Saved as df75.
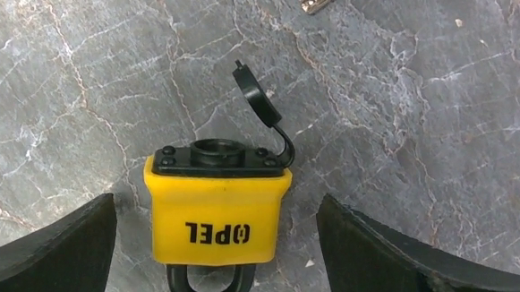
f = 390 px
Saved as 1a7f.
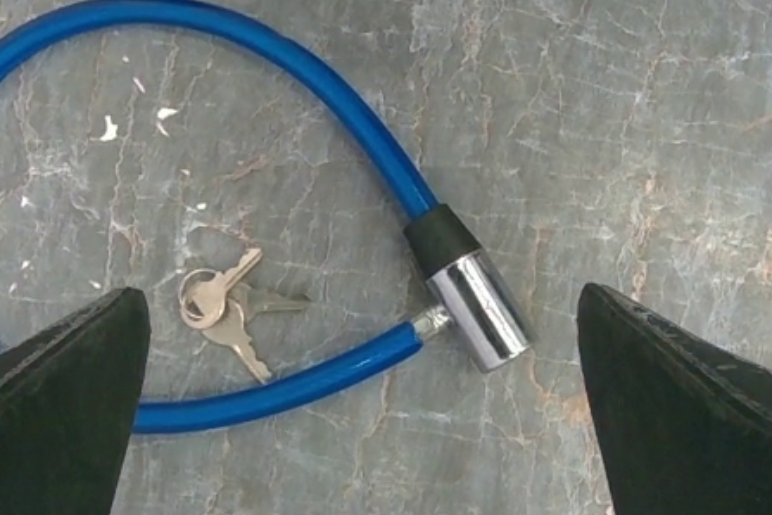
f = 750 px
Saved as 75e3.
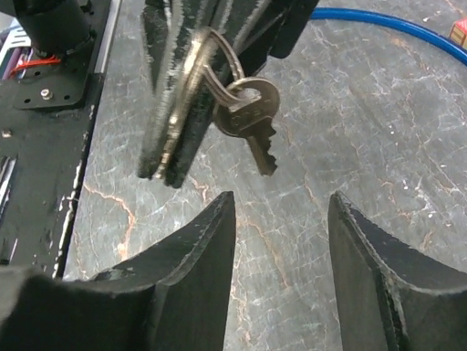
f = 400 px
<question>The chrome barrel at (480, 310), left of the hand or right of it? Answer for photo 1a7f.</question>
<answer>right</answer>
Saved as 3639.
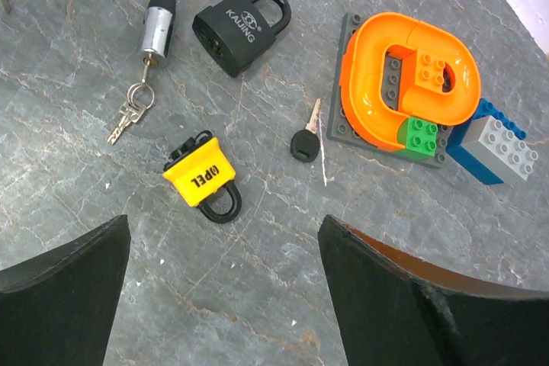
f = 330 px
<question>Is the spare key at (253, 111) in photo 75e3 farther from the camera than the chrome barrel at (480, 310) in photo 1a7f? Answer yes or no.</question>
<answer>no</answer>
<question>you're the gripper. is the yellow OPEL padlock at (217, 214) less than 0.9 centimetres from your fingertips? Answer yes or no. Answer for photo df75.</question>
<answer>no</answer>
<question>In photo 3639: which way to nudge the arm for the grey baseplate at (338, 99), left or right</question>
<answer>right</answer>
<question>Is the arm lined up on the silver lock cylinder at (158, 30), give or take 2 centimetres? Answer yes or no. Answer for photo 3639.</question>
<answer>no</answer>
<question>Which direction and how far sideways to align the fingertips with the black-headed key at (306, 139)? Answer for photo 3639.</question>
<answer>right 7 centimetres</answer>
